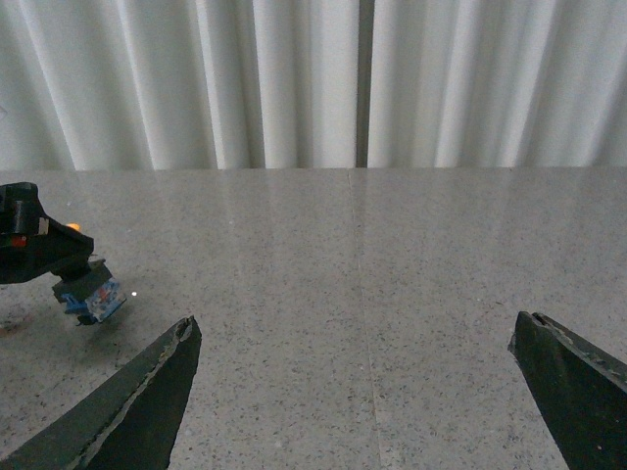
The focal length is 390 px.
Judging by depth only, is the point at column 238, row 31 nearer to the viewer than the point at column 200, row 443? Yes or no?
no
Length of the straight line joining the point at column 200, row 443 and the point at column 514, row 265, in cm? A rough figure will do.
34 cm
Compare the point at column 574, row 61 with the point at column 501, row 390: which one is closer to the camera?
the point at column 501, row 390
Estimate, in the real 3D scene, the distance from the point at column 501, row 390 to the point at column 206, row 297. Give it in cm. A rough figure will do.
26 cm
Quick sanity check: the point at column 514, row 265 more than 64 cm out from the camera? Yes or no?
no
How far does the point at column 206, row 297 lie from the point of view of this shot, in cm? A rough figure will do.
37 cm
